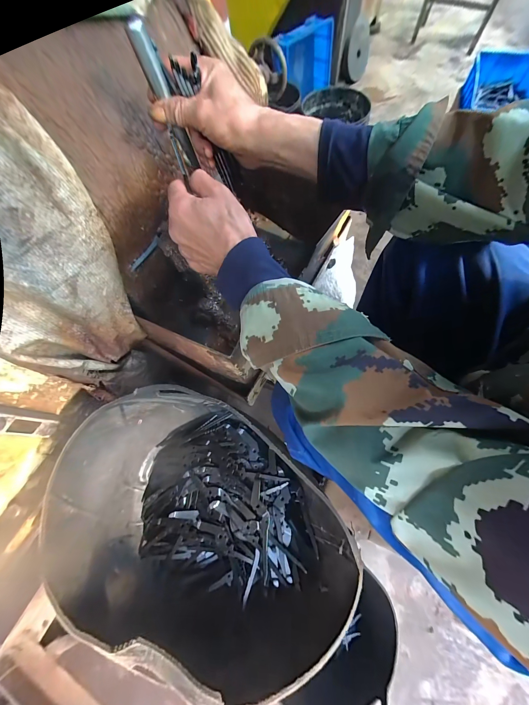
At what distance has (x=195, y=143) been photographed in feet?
1.027

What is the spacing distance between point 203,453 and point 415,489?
394 mm

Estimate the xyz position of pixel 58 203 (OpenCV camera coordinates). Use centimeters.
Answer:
(-22.3, -16.0, 27.1)

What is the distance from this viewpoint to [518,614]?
0.106 meters

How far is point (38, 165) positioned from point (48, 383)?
0.289m

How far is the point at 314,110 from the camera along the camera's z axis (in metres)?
1.367

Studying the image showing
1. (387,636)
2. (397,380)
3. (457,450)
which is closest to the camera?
(457,450)

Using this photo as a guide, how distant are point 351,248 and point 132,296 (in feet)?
1.470

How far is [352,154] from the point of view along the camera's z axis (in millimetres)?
263

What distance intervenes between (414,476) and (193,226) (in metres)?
0.272

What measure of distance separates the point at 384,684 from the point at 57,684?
0.813 meters

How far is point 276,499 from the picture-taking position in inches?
16.75

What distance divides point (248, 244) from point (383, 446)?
20.1 centimetres

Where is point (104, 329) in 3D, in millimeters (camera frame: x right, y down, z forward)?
(-222, -33, 350)

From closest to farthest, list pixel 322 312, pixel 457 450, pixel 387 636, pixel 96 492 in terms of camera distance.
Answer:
pixel 457 450, pixel 322 312, pixel 96 492, pixel 387 636

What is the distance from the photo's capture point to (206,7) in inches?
16.20

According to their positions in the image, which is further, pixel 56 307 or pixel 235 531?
pixel 235 531

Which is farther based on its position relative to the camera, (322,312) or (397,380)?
(322,312)

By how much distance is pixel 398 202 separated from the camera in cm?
25.1

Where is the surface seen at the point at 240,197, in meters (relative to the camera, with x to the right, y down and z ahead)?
(-0.059, -0.377, 0.610)

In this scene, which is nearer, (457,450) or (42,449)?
(457,450)

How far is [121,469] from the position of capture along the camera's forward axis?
0.456 m

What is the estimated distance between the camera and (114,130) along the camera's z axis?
12.76 inches
